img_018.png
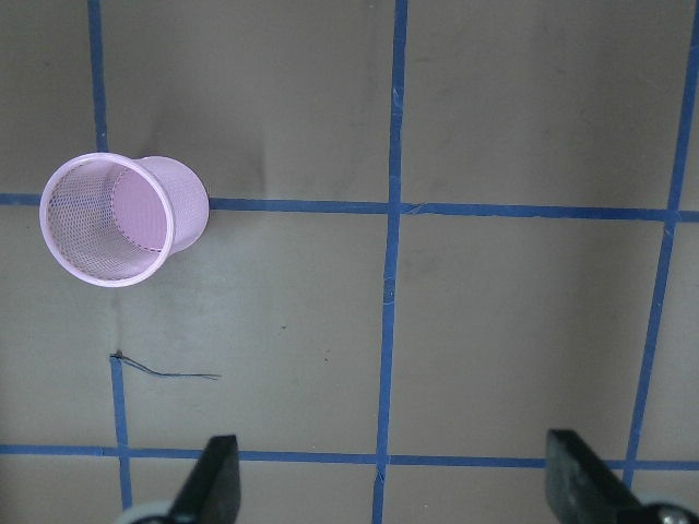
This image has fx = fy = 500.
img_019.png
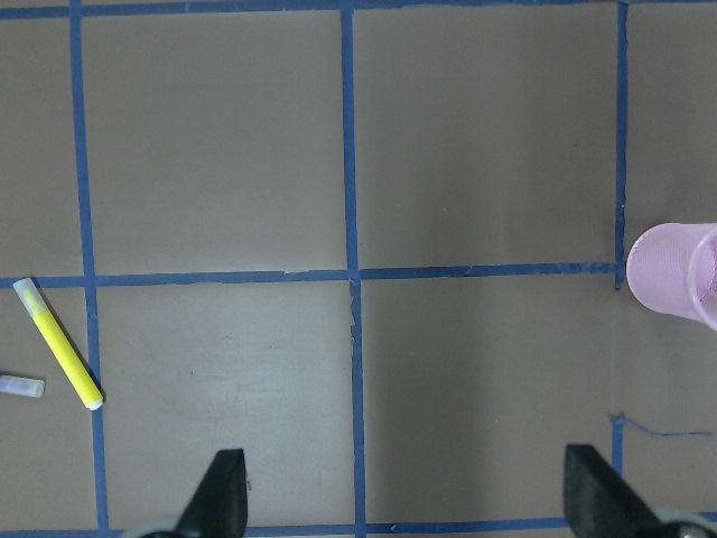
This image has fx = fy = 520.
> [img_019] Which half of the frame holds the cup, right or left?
right
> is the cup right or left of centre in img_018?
left
